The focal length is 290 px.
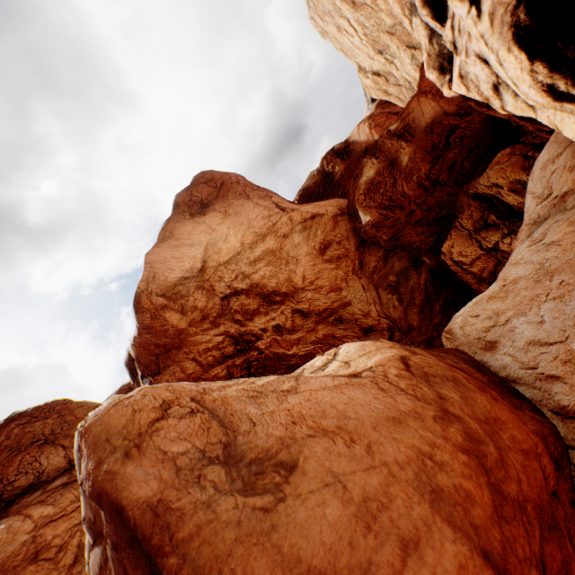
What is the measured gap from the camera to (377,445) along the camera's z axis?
13.9ft

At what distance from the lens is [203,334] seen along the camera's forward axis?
1883cm

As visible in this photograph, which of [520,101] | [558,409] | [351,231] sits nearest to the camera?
[558,409]

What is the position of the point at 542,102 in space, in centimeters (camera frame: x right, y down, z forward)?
(547, -397, 618)

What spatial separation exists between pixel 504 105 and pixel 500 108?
125 millimetres

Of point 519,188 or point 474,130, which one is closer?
point 519,188

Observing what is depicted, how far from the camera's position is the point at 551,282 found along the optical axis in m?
6.71

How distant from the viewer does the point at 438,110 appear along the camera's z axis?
14977 millimetres

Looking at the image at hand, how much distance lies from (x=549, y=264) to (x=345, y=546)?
24.5ft

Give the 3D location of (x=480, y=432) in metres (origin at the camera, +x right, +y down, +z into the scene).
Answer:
(3.06, 2.31, 4.57)

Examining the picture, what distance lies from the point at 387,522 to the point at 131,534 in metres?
3.61

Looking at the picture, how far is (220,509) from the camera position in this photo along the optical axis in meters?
3.69

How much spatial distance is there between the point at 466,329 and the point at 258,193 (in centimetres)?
1908

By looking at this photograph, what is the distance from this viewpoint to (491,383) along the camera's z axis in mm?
7352

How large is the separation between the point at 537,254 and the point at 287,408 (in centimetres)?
705

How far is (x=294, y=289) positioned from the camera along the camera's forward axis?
17438 millimetres

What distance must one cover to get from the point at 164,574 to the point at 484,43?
36.4 ft

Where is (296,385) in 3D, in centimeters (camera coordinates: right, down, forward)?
(18, 209, 611)

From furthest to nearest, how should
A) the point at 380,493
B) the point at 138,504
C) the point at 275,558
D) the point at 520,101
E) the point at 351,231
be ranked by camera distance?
the point at 351,231 → the point at 520,101 → the point at 138,504 → the point at 380,493 → the point at 275,558

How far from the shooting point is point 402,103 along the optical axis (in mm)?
20734

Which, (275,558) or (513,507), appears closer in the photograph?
(275,558)

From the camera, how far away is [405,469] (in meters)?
3.87

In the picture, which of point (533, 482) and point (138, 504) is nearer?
point (138, 504)
